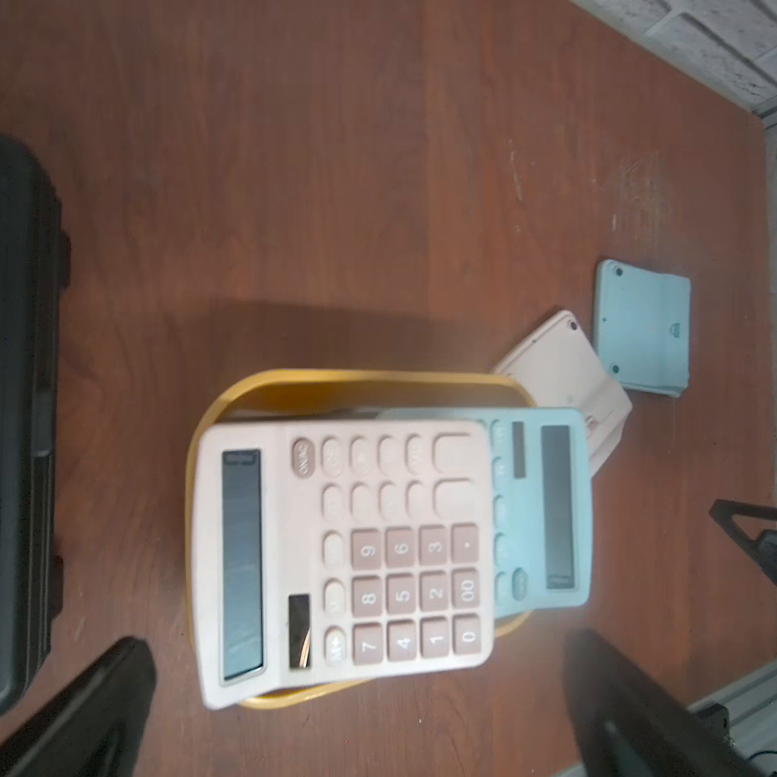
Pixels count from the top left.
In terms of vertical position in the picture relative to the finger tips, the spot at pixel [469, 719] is further down.
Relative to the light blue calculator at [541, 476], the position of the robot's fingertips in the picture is lower.
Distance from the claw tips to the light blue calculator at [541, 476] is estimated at 21.6 centimetres.
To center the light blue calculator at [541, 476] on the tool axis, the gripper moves 11.5 centimetres right and 7.8 centimetres down.
